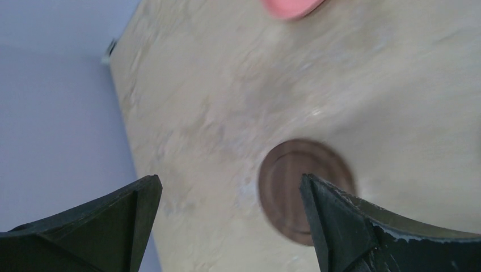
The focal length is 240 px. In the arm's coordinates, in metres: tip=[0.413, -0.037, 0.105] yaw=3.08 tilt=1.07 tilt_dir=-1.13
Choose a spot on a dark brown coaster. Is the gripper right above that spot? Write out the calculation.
Dark brown coaster: pixel (301, 156)
Going straight down, the gripper lands at: (297, 170)
Offset right in the picture ≈ 0.003 m
Offset up in the picture ≈ 0.013 m
Picture right, in the arm's axes = (cos(yaw), sin(yaw)) = (cos(3.08), sin(3.08)) = (-0.998, 0.062)
Picture up, in the arm's axes = (-sin(yaw), cos(yaw)) = (-0.062, -0.998)
Move = offset right × picture right + offset up × picture up = 0.003 × (-0.998, 0.062) + 0.013 × (-0.062, -0.998) = (-0.004, -0.013) m
Target = tip + move = (0.413, -0.037) + (-0.004, -0.013) = (0.409, -0.050) m
Distance to move = √((-0.004)² + (-0.013)²) = 0.014 m
Lined up (within 0.02 m)? 0.014 < 0.02, so yes
